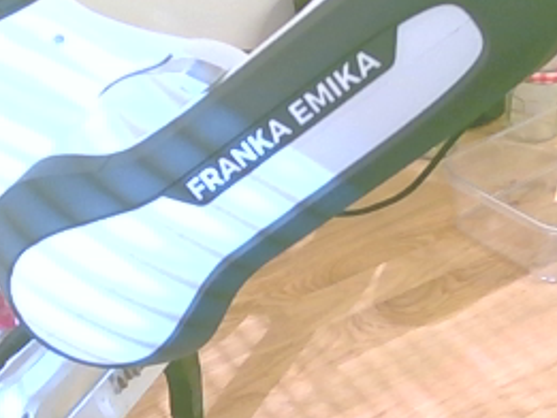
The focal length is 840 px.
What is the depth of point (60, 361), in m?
0.462
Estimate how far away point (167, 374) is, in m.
0.590
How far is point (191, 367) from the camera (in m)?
0.594
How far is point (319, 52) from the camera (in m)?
0.268
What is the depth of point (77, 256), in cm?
31.0
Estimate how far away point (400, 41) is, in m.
0.265
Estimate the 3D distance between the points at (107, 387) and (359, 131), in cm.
28.9
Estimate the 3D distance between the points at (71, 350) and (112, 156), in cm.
8.1
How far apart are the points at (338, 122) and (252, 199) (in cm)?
4.2
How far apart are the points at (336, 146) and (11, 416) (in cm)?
25.8
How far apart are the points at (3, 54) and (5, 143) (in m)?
0.042
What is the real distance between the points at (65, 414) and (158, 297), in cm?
19.2
